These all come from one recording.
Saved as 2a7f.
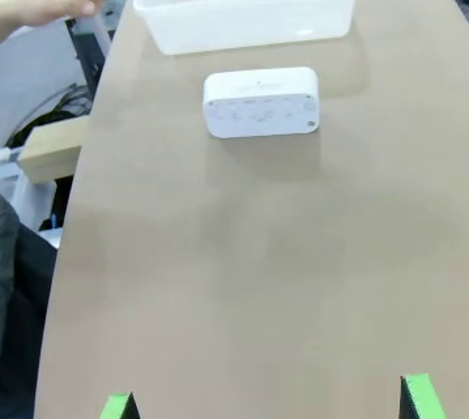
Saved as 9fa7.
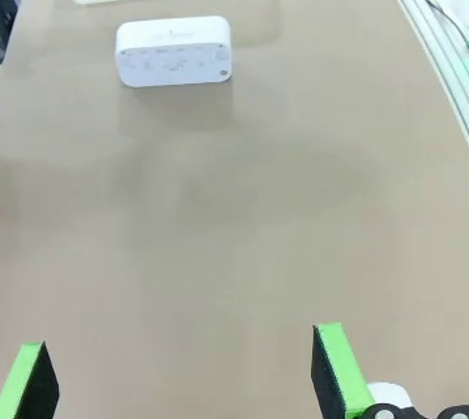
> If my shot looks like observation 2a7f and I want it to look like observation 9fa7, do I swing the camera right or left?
right
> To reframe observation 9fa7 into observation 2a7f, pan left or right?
left
